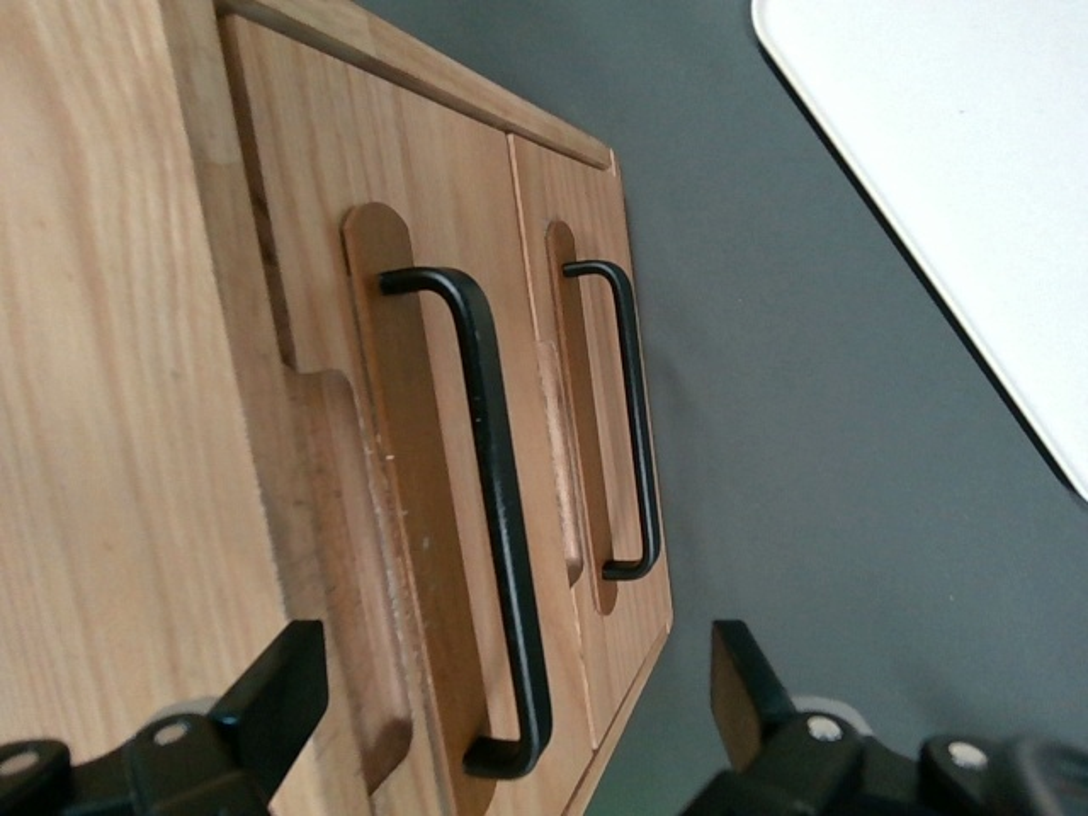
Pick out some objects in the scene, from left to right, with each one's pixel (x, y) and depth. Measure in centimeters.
wooden cabinet: [221, 429], 15.5 cm
white board: [964, 121], 36.0 cm

